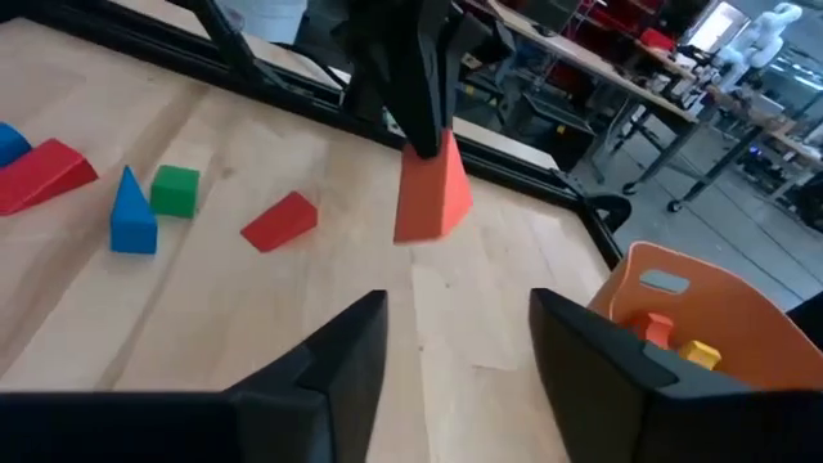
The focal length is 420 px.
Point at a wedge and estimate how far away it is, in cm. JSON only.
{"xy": [431, 193], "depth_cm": 20.1}
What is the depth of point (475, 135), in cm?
68.7
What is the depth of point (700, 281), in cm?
39.3
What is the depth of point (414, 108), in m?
0.208
